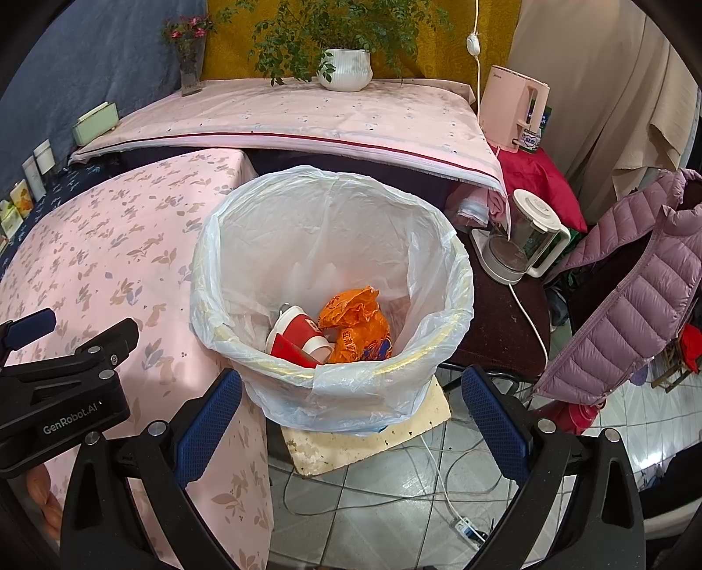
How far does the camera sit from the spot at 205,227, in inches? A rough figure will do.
About 9 in.
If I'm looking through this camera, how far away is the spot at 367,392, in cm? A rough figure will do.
About 16 cm from the camera.
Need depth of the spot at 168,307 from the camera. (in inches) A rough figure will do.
The spot at 168,307 sits about 8 in away.
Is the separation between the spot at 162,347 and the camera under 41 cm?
yes
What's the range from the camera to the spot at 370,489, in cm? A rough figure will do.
Close to 70 cm.
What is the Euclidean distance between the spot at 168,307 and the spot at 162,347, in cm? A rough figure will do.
My estimate is 4 cm.
